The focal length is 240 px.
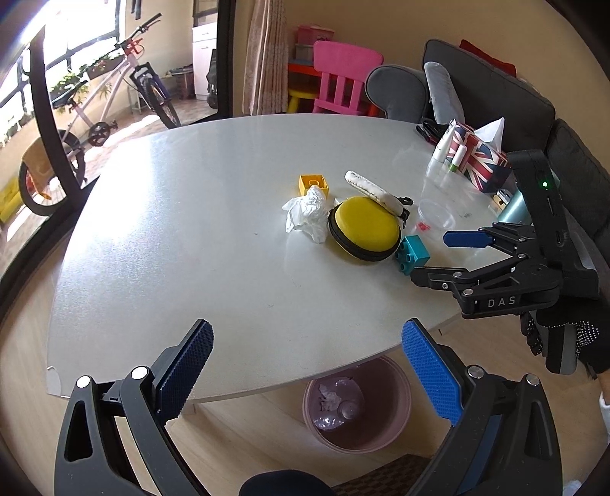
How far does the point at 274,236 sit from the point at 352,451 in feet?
1.260

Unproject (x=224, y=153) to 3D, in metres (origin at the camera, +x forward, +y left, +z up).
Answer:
(0.359, 0.144, 0.182)

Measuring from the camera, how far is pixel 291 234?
0.263m

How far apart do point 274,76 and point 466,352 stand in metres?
1.645

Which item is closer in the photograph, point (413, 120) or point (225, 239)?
point (225, 239)

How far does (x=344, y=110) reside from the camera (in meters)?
1.064

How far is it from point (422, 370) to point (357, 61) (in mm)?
1256

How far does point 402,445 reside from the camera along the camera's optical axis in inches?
18.32

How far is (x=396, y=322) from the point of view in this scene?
0.212m

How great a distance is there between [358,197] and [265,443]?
1.970 ft

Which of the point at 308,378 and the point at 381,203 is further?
the point at 381,203

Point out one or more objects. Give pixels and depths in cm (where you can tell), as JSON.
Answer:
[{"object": "crumpled white tissue", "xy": [307, 214], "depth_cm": 24.4}, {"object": "Union Jack tissue box", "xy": [479, 155], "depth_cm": 37.7}, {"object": "worktop", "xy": [198, 237], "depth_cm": 24.6}, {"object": "pink bin", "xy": [357, 406], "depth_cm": 51.6}, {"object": "yellow toy brick", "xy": [313, 181]}]

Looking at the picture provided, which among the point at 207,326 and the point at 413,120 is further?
the point at 413,120

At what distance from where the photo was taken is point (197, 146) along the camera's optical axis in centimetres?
37.2

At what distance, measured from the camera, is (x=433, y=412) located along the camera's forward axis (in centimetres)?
52.4

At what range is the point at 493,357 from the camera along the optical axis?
0.633 metres

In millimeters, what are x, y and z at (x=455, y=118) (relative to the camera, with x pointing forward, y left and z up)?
(547, -479, 456)

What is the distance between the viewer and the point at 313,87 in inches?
47.75
